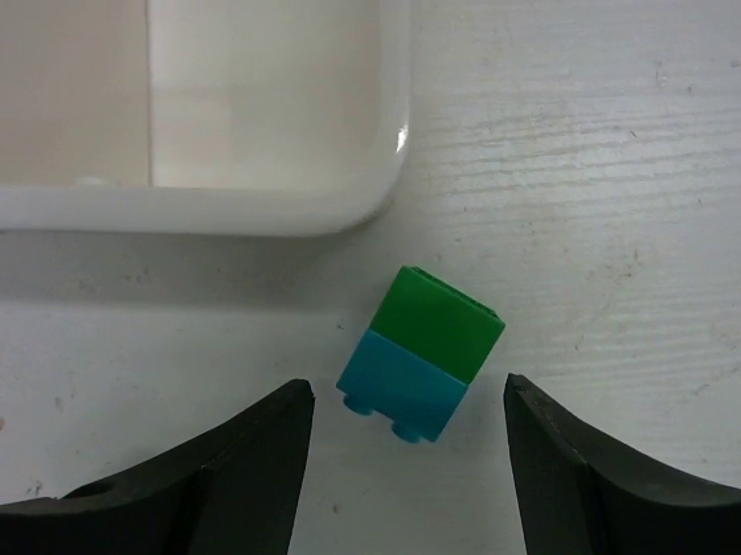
If the white divided tray @ (156, 115) were pushed sideways toward the image's middle, would it go left or right?
a. right
b. left
a. right
To slide the white divided tray @ (156, 115) away from the centre of the photo, which side of it should I push, left or right?
a. left
b. right
b. right
